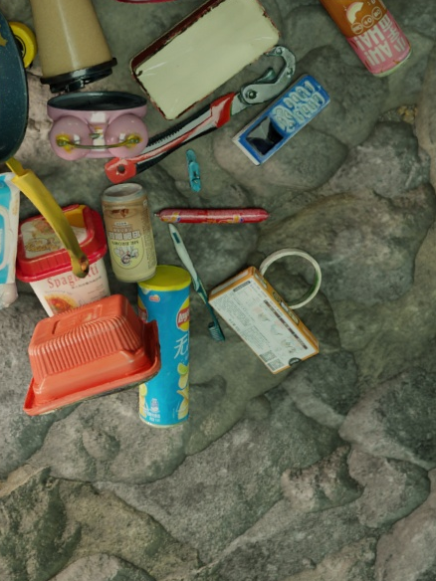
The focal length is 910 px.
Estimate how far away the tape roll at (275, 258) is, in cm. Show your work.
Opposite edges: (272, 252), (314, 298)
Real span parallel to the image plane ~ 8.3 cm
Span in the image = sqrt((314 - 272)**2 + (298 - 252)**2) = 62 px
Depth = focal length * real span / span in the image = 910 * 8.3 / 62 = 121.8 cm
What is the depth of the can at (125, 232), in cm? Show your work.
Opposite edges: (121, 183), (138, 282)
Real span parallel to the image plane ~ 12.7 cm
Span in the image = sqrt((138 - 121)**2 + (282 - 183)**2) = 100 px
Depth = focal length * real span / span in the image = 910 * 12.7 / 100 = 115.6 cm
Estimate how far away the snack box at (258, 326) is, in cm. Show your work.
Opposite edges: (230, 278), (303, 360)
Real span parallel to the image plane ~ 14.7 cm
Span in the image = sqrt((303 - 230)**2 + (360 - 278)**2) = 110 px
Depth = focal length * real span / span in the image = 910 * 14.7 / 110 = 121.6 cm
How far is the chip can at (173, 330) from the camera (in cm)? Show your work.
Opposite edges: (164, 264), (164, 426)
Real span parallel to the image plane ~ 21.6 cm
Span in the image = 426 - 264 = 162 px
Depth = focal length * real span / span in the image = 910 * 21.6 / 162 = 121.3 cm
